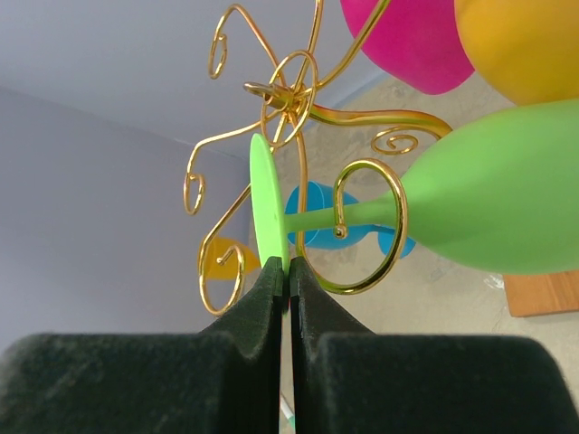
Between the spot at pixel <471, 257> and the spot at pixel <83, 162>, the one closer to the camera is the spot at pixel <471, 257>.
As far as I can tell, the spot at pixel <175, 85> is 74.6 cm from the camera.
Seen from the camera, the spot at pixel <175, 154> lies further off than the spot at pixel <402, 223> by about 80.5 cm.
Relative to the camera, the spot at pixel <95, 71> is deeper than the spot at pixel <511, 177> by 57.4 cm.
The distance from the spot at pixel <95, 71> to the spot at pixel <83, 162> is 20.6 cm.
